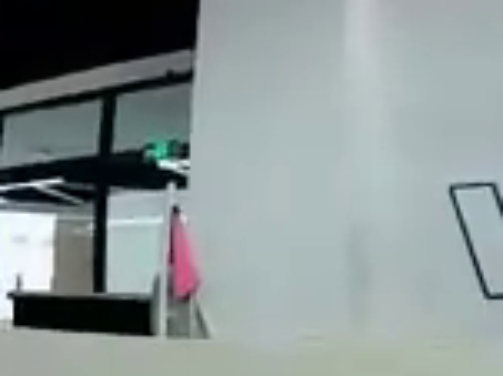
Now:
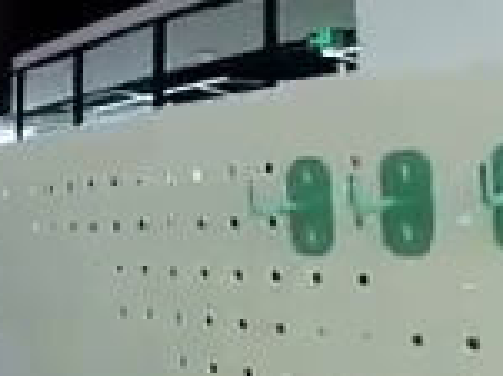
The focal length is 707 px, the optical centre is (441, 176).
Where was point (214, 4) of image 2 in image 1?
[52, 105]
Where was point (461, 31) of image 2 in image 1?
[296, 157]
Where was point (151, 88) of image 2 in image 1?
out of view
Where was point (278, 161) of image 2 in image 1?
out of view
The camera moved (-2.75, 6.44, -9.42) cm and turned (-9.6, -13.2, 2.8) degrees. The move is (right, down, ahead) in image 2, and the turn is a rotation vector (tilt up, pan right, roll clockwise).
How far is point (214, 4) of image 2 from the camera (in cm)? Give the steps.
Same point in image 1: (52, 105)
Lens distortion: too large to triangulate
Depth by eye ≈ 434.2 cm
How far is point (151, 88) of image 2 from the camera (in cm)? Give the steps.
Same point in image 1: out of view, so can't triangulate
Depth by eye ≈ 462.5 cm
